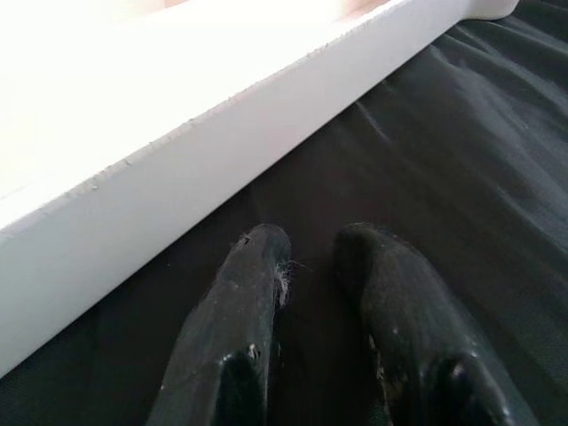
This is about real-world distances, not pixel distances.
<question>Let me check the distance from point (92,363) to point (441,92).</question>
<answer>6.9 inches.</answer>
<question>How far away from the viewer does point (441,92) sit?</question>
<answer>6.7 inches.</answer>
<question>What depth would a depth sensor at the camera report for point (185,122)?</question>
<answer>3.0 inches.</answer>
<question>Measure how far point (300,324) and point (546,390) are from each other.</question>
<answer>2.3 inches.</answer>
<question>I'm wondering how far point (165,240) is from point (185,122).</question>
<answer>1.4 inches.</answer>
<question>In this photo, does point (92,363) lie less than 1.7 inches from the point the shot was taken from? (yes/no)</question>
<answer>No.</answer>
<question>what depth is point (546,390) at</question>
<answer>3.3 inches.</answer>
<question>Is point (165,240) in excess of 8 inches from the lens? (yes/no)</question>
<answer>No.</answer>
